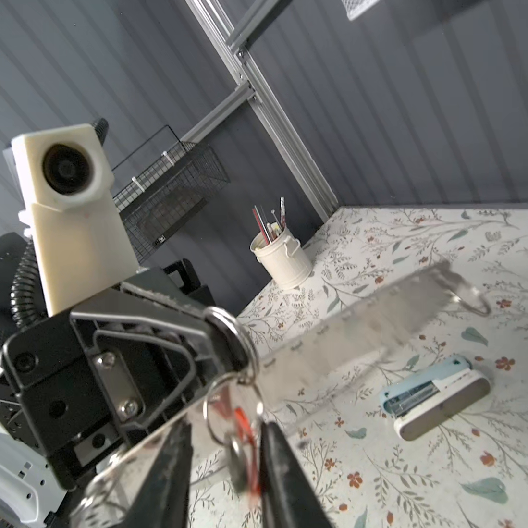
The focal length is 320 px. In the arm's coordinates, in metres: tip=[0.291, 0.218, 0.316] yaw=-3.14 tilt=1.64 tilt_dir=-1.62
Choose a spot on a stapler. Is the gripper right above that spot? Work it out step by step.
Stapler: at (439, 390)
Where the gripper would land: below the image
Gap right in the image: about 0.089 m
Gap up in the image: about 0.198 m
Image right, in the arm's axes = (cos(yaw), sin(yaw)) = (cos(-3.14), sin(-3.14)) = (-1.000, -0.002)
Image up, in the arm's axes = (-sin(yaw), cos(yaw)) = (0.002, -1.000)
Move = gap right * image right + gap up * image up = 0.089 * (-1.000, -0.002) + 0.198 * (0.002, -1.000) = (-0.089, -0.198) m
New position = tip + move = (0.291, 0.218) + (-0.089, -0.198) = (0.202, 0.020) m
Distance to move = sqrt((-0.089)^2 + (-0.198)^2) = 0.217 m
Lined up (within 0.02 m)? 0.217 >= 0.02, so no
